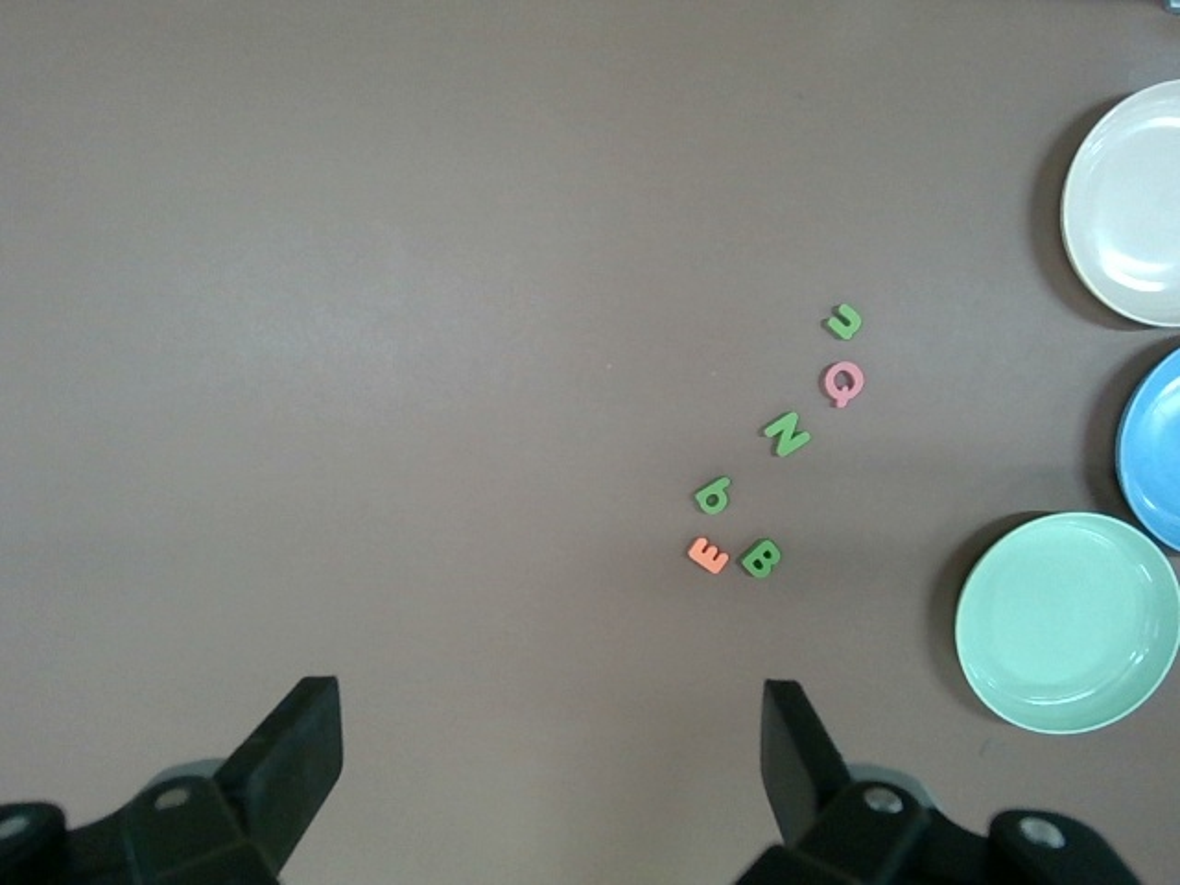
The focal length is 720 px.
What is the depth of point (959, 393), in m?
0.622
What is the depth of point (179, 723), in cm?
63.9
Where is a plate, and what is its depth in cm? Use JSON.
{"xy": [1066, 622], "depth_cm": 63.7}
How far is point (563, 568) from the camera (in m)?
0.631
